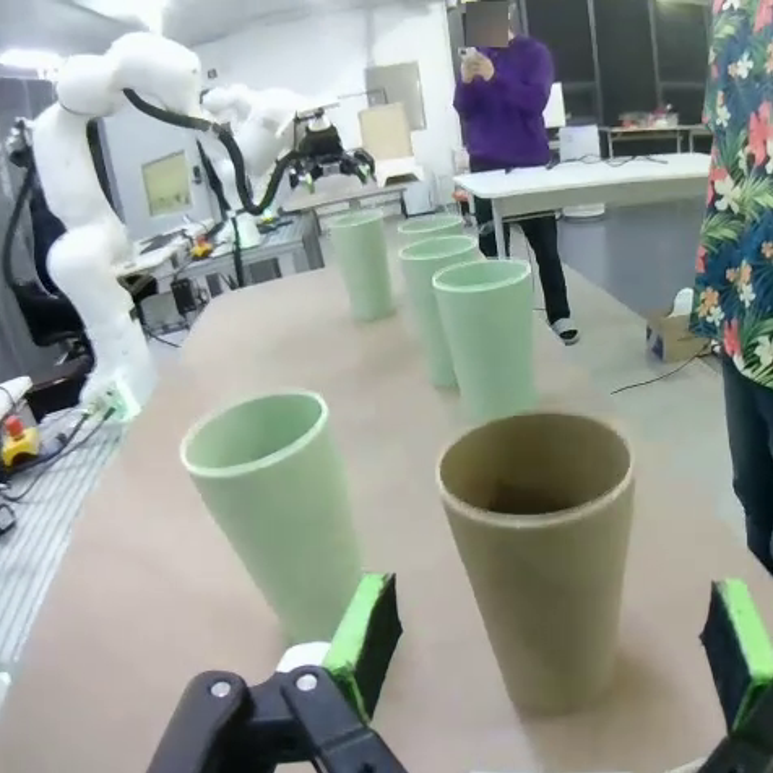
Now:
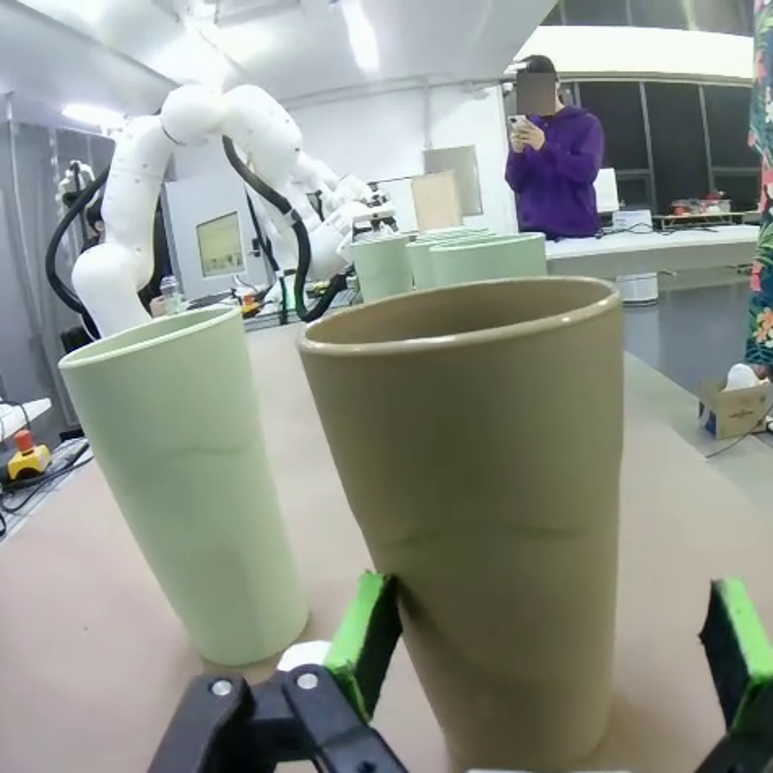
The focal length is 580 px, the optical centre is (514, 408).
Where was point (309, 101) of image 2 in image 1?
[251, 24]
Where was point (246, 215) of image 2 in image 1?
[193, 154]
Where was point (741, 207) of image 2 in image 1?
[688, 120]
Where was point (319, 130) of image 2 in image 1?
[261, 54]
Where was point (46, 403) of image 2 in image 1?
[24, 382]
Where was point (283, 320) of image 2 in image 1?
[238, 261]
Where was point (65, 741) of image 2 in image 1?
hidden
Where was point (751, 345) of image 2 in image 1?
[693, 317]
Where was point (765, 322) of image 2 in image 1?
[707, 300]
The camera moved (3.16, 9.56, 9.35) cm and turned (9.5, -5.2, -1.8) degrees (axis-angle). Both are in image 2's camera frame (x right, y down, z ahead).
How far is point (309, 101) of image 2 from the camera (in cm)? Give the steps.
In image 1: (251, 24)
Lens distortion: too large to triangulate
Estimated depth ≈ 530.7 cm
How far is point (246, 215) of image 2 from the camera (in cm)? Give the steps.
In image 1: (193, 154)
Lens distortion: too large to triangulate
Estimated depth ≈ 310.7 cm
